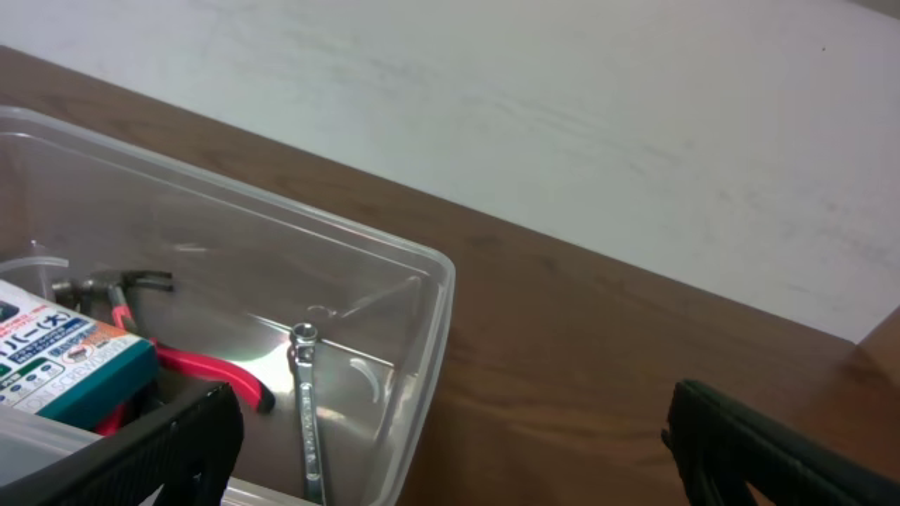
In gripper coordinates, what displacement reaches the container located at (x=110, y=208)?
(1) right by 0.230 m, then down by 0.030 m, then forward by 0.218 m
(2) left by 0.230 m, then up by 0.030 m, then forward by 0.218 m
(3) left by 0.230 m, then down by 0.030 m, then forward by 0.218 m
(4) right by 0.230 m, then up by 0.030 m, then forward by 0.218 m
3
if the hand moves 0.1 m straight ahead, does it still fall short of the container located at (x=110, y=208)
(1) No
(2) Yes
2
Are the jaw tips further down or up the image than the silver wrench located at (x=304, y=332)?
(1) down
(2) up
1
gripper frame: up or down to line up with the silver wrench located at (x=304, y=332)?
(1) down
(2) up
1
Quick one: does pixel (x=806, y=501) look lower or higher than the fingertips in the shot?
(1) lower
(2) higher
1
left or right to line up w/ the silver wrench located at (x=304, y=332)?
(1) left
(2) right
1
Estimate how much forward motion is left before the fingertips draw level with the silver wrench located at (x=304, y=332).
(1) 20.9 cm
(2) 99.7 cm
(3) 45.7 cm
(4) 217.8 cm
1
